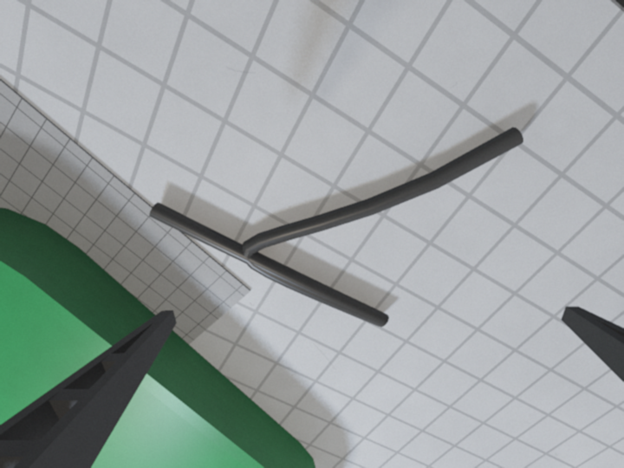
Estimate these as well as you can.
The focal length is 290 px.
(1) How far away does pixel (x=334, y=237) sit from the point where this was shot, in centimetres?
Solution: 11.6cm
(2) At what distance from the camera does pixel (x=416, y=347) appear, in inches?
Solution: 5.3in
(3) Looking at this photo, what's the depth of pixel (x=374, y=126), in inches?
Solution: 3.9in
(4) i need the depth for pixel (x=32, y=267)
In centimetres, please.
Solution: 10.3cm
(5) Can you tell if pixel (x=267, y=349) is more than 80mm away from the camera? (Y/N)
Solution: Y
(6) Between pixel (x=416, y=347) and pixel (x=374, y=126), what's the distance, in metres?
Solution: 0.102m
